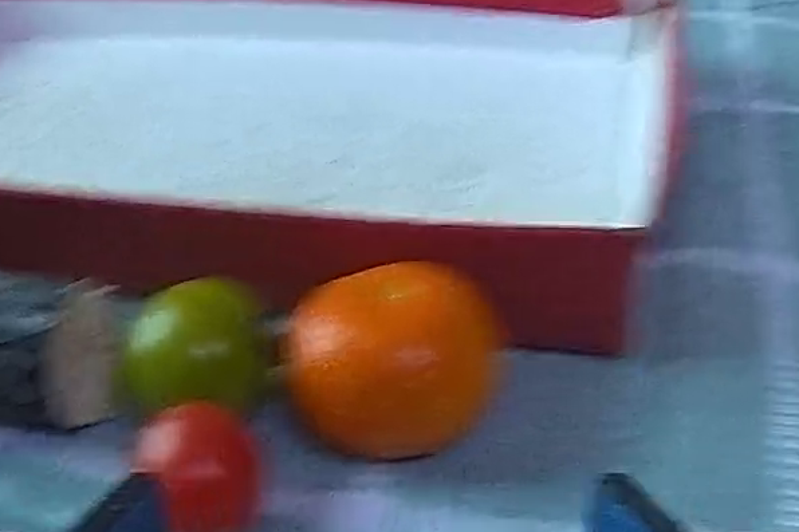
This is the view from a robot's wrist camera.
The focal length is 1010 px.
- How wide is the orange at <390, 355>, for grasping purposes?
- 0.044 m
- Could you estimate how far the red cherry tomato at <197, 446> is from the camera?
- 0.185 m
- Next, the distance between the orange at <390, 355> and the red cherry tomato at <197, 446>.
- 0.043 m
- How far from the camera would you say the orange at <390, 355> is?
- 0.200 m
